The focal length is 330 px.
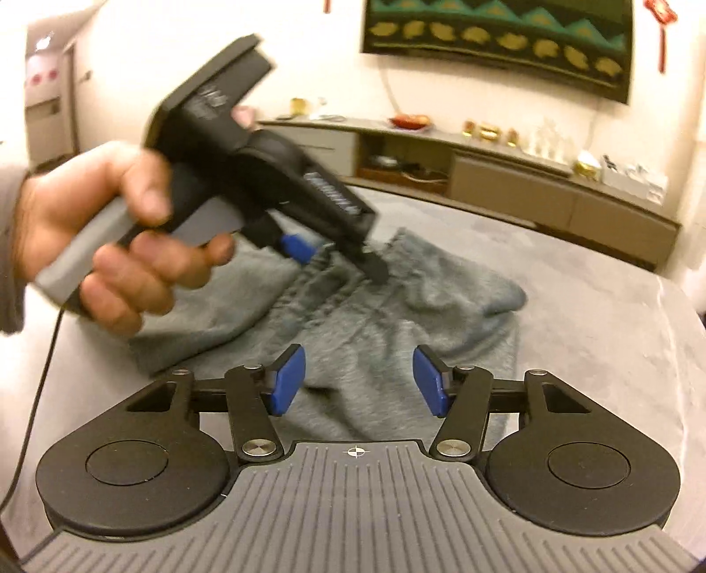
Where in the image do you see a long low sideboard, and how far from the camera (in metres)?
(551,185), 1.174 metres

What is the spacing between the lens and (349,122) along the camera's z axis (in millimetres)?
1586

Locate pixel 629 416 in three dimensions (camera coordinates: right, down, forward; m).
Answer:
(0.250, 0.120, 0.212)

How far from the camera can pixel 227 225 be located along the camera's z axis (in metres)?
0.187

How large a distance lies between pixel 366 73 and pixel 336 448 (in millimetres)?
1971

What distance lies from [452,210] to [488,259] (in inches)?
6.70

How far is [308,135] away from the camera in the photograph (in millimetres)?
1579

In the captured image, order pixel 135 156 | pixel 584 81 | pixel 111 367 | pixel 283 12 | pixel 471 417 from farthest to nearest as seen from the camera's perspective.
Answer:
1. pixel 283 12
2. pixel 584 81
3. pixel 111 367
4. pixel 135 156
5. pixel 471 417

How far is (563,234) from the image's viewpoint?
1.281 m

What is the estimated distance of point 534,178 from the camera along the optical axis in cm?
119.7

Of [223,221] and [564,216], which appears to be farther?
[564,216]

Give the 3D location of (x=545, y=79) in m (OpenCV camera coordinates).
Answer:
(0.913, -1.026, 1.188)

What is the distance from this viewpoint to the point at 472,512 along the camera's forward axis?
0.152 feet

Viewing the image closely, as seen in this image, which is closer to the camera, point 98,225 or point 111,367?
point 98,225

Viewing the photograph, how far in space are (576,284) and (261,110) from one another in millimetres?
2251

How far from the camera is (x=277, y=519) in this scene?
4.5 centimetres

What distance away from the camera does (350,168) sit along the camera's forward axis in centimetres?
158.1

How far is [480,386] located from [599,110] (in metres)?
1.798
